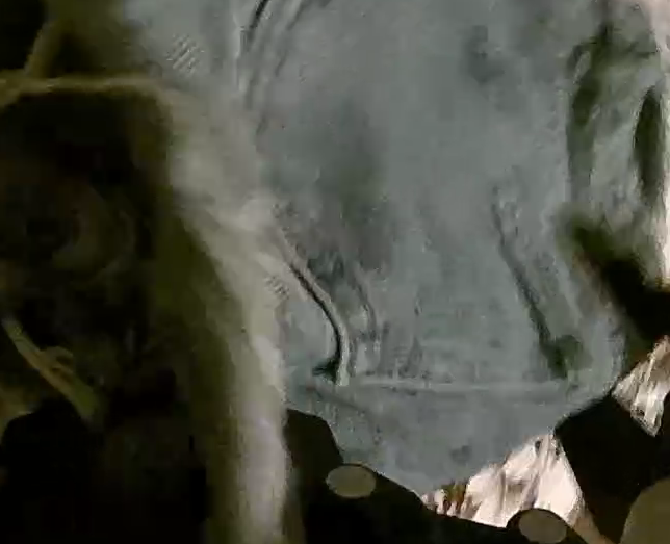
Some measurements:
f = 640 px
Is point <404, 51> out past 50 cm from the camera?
no
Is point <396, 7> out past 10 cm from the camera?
yes
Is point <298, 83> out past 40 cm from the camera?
no
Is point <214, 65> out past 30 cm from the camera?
no
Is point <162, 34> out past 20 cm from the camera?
no
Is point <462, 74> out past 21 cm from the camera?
yes
